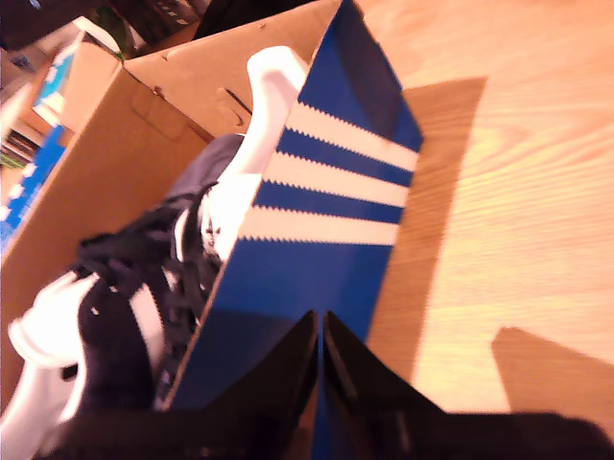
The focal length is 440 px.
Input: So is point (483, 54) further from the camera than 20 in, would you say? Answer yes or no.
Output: No.
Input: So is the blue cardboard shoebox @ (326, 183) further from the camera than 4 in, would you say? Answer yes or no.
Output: Yes.
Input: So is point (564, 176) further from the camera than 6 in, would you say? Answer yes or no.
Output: Yes.
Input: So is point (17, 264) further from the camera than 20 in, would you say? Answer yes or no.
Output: No.
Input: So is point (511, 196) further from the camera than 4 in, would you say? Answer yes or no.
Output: Yes.
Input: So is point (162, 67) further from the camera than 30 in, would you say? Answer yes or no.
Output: No.
